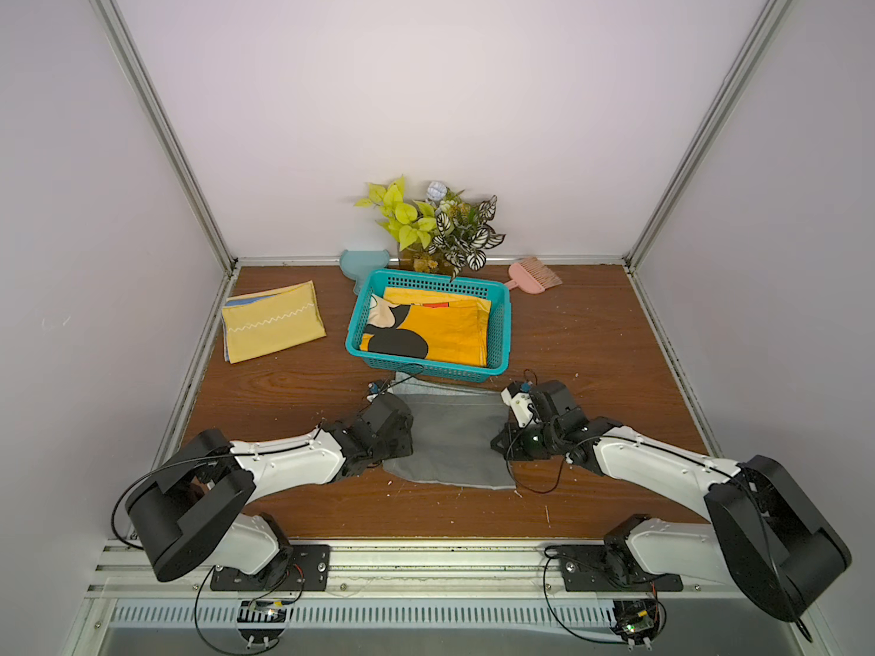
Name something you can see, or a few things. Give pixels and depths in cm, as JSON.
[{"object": "mustard zigzag pillowcase", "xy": [286, 316], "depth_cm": 110.0}, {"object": "artificial green plant", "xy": [444, 232], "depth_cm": 94.3}, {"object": "teal dustpan", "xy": [357, 265], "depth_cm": 122.2}, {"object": "aluminium front rail", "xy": [523, 567], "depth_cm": 76.4}]
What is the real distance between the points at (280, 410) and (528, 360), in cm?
59.1
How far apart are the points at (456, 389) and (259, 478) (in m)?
0.54
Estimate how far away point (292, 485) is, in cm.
55.5
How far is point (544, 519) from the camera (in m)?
0.80
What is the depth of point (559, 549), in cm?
76.2
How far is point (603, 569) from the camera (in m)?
0.74
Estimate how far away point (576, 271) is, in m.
1.21
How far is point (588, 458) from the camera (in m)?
0.64
